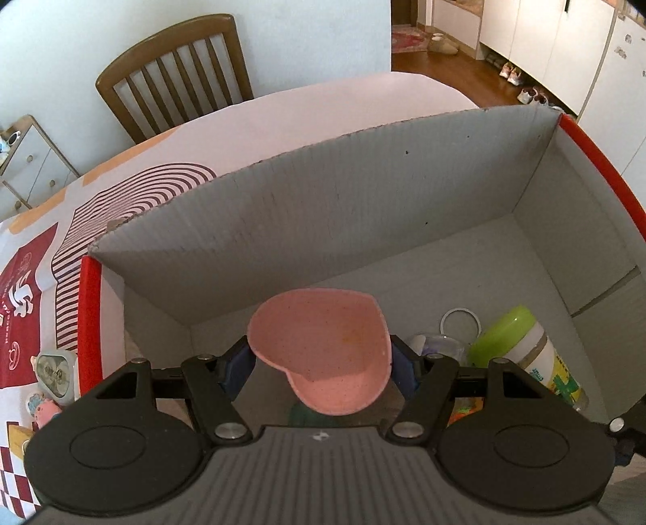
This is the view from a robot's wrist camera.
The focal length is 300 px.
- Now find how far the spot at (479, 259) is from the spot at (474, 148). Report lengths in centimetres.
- They're about 8.8 centimetres apart.
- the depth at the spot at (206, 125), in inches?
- Looks like 12.3 inches.
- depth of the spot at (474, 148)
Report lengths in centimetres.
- Depth: 13.9 centimetres.
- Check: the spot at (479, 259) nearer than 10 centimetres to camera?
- nope
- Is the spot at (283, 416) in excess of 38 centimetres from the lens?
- nope
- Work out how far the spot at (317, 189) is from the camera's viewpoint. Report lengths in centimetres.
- 13.5 centimetres.
